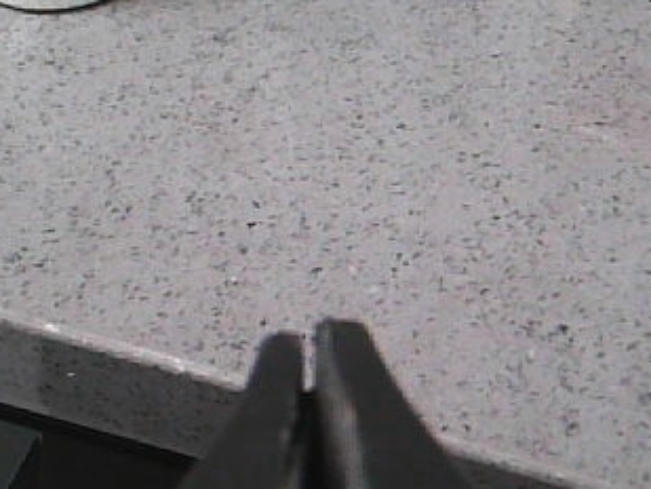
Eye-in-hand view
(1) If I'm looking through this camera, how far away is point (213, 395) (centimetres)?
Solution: Approximately 28.1 centimetres.
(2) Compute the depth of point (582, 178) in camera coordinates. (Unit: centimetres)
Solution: Approximately 32.7 centimetres.
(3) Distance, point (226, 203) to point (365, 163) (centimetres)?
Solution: Approximately 4.7 centimetres.
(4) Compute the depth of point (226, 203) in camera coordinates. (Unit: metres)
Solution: Approximately 0.322 metres.
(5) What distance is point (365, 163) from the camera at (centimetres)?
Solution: Approximately 33.4 centimetres.
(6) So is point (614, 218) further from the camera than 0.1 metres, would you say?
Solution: Yep.
